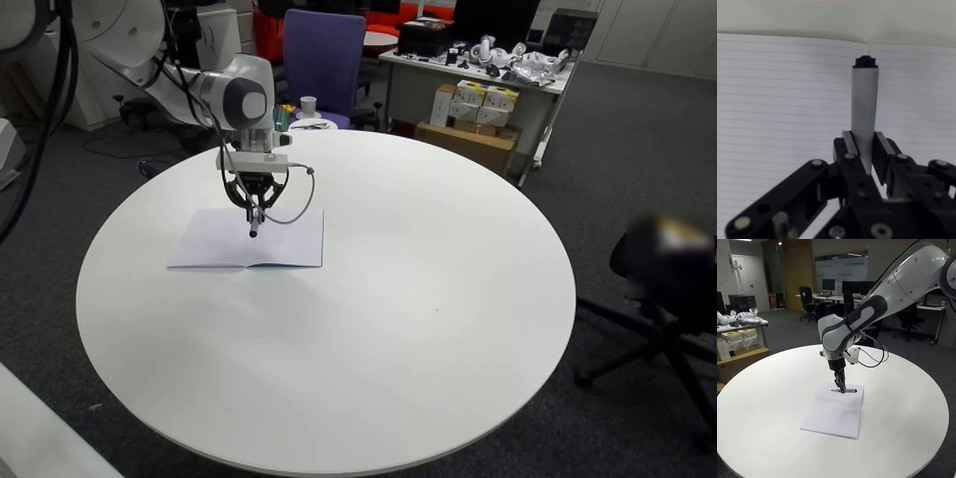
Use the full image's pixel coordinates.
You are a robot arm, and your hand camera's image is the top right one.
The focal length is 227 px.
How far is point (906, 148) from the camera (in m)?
0.23
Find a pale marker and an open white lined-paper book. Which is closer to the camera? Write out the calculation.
Pale marker: at (864, 97), depth ~ 14.8 cm
Open white lined-paper book: at (757, 116), depth ~ 22.0 cm
Compare the depths: 14.8 < 22.0
Closer to the camera: pale marker
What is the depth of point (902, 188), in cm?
10.8
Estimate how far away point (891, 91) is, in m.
0.23
